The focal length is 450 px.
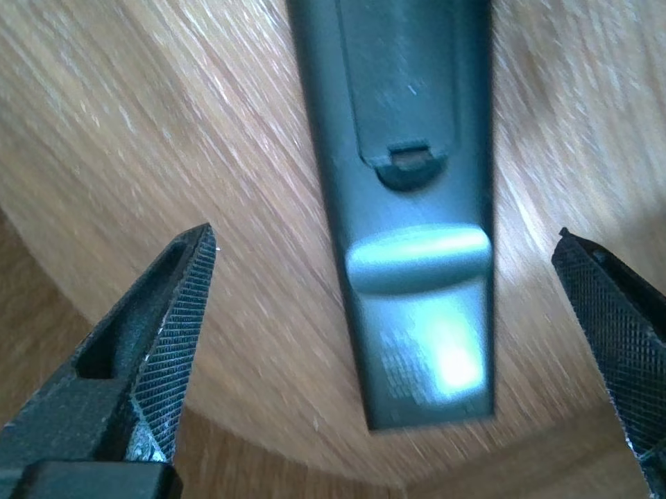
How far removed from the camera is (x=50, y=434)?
0.202ft

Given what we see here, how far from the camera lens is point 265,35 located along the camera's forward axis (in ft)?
0.42

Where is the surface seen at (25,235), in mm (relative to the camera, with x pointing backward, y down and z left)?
(-154, -5, 105)

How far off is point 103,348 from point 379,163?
80 millimetres

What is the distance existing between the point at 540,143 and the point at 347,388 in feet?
0.40

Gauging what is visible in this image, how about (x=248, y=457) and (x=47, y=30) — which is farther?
(x=248, y=457)

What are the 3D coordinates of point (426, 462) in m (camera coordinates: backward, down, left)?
(-0.213, 0.103, -0.045)

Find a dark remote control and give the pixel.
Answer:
(411, 125)

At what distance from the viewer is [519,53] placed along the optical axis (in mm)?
134

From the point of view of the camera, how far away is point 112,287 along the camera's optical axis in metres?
0.16

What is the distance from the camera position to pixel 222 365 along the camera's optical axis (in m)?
0.18

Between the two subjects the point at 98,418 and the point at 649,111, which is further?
the point at 649,111

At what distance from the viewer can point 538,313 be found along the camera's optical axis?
174 mm

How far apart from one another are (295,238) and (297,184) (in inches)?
0.78

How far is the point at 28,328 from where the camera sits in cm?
14.3

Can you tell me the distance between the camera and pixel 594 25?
0.13 m

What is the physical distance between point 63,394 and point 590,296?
0.10 meters

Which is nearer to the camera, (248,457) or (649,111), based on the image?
(649,111)
